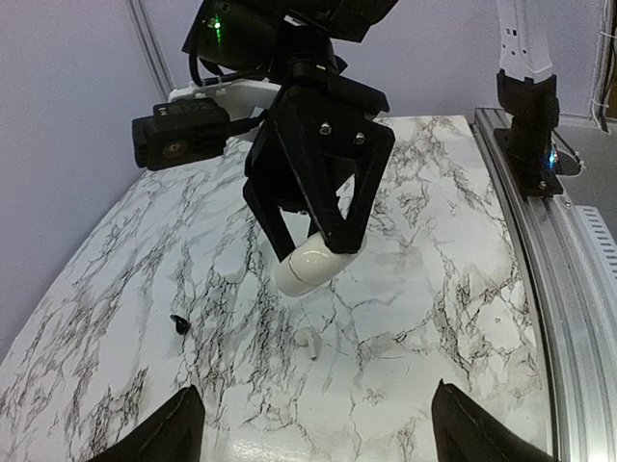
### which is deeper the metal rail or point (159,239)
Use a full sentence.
Of the metal rail and point (159,239), the camera is farther from point (159,239).

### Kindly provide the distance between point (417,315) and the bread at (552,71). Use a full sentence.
No bread in view, so I can't say.

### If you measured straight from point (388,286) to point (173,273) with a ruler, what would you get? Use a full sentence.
The segment joining point (388,286) and point (173,273) has a length of 27.5 centimeters.

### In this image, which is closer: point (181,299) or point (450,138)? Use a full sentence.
Checking point (181,299) against point (450,138), the one with less depth is point (181,299).

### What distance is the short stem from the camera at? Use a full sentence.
The distance from the camera to the short stem is 28.8 centimeters.

